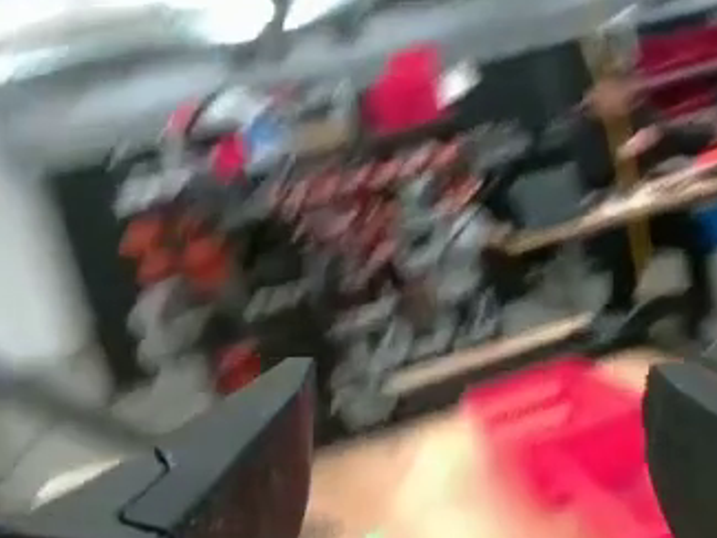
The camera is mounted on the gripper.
Give me the range from the camera to the spot at pixel x=314, y=18. Measure in metres. Just the number. Answer: 4.33
please estimate depth for the spot at pixel x=546, y=58
Measure in metres. Just the number. Answer: 4.41
Tell me which of the spot at pixel x=548, y=168 and the spot at pixel x=82, y=104 is more distant from the lens. Answer: spot at pixel x=82, y=104
How far off is the spot at pixel x=69, y=51 from the spot at pixel x=82, y=104 (metres)? Just the number. Answer: 0.30
